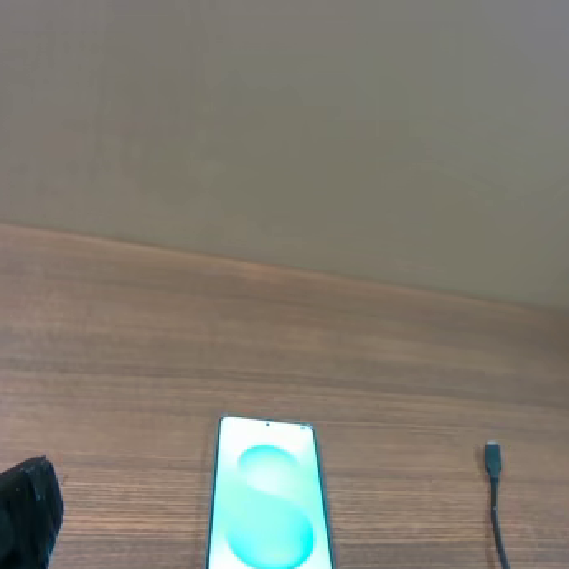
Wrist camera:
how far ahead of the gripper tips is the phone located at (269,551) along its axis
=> Estimated 12.8 centimetres.
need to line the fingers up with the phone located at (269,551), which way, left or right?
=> I'd say left.
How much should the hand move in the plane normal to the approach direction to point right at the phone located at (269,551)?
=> The gripper should go 3.1 centimetres left and 17.8 centimetres down.
